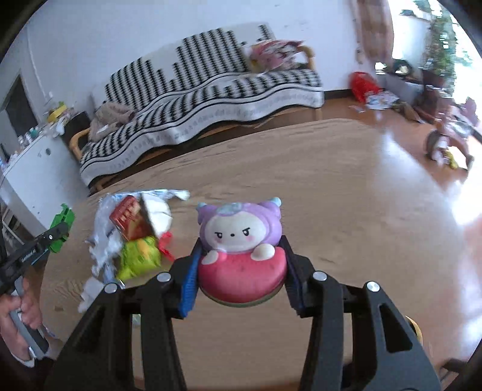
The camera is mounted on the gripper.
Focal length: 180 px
Please work out how wide the soft toy at 241,270 is. Give it in millimetres.
42
From where this photo was taken, how far away is the red bag (millimetres)?
1414
Estimate how far the red bag at 364,86 lies from the soft toy at 241,270 in the physical scene. Give it in millimetres.
2263
